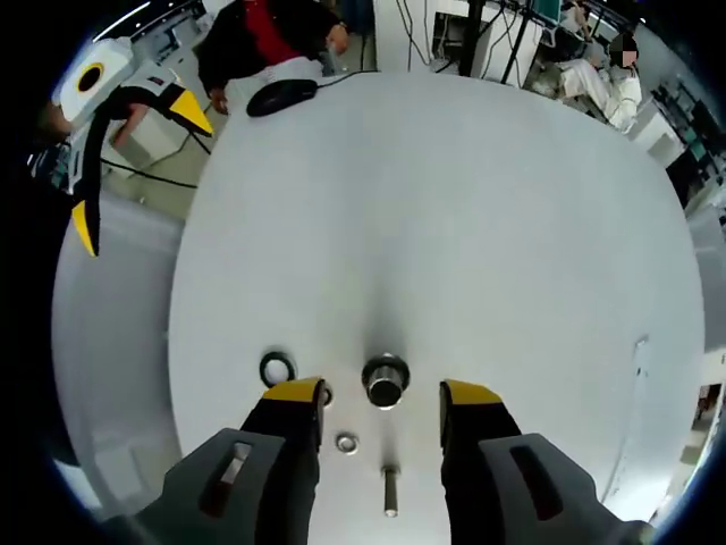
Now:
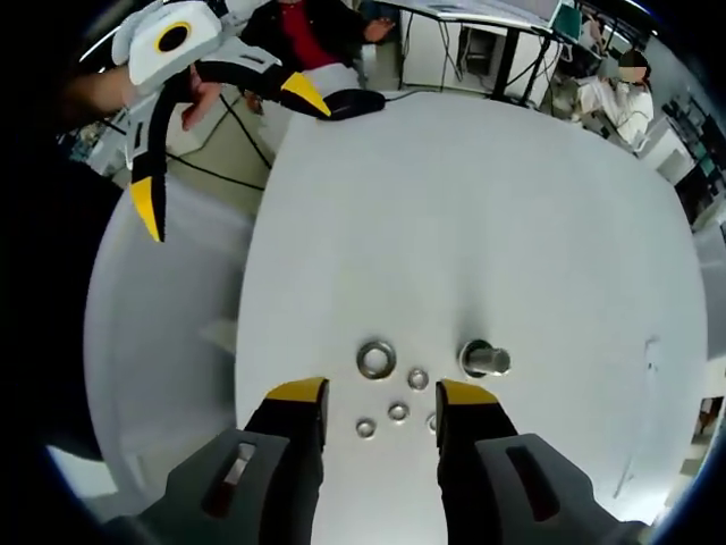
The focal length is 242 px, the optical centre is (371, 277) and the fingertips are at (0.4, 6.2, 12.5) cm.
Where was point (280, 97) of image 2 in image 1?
[172, 116]
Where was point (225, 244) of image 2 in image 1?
[158, 252]
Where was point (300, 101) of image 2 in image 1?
[183, 120]
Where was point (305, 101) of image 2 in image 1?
[186, 119]
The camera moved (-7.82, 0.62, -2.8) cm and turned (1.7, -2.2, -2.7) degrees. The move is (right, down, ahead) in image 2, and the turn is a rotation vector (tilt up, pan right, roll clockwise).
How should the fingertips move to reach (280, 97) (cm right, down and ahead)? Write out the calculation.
Match in image 1: (172, 116)
Lens distortion: too large to triangulate
Depth: about 14.1 cm
Right of the camera: about -7.2 cm
Down from the camera: about -14.3 cm
Offset = (right, down, depth) - fingertips = (-7.2, -14.3, 14.1) - (0.4, 6.2, 12.5) = (-7.6, -20.5, 1.6) cm
If I closed now, would that point be between the fingertips? no
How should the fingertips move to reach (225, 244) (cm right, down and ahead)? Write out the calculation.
Match in image 1: (158, 252)
Lens distortion: too large to triangulate
Depth: about 25.3 cm
Right of the camera: about -17.8 cm
Down from the camera: about -4.0 cm
Offset = (right, down, depth) - fingertips = (-17.8, -4.0, 25.3) - (0.4, 6.2, 12.5) = (-18.2, -10.2, 12.8) cm
If I closed now, would that point be between the fingertips? no
